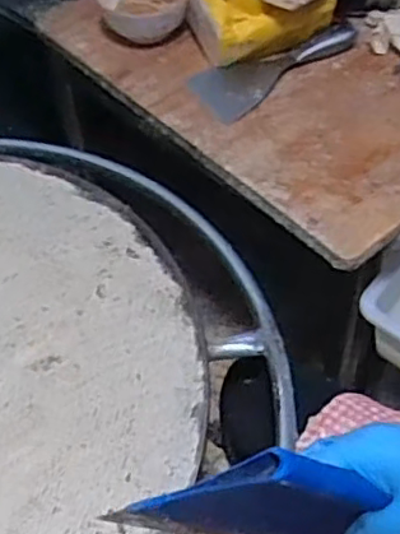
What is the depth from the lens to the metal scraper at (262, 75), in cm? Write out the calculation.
Edges: (190, 90), (357, 33)
Physical size across the view ~ 21.5 cm
Size in pixels = sqrt((357 - 190)**2 + (90 - 33)**2) = 176 px
Focal length ~ 730 px
Distance = focal length * physical size / size in pixels = 730 * 21.5 / 176 = 89.2 cm
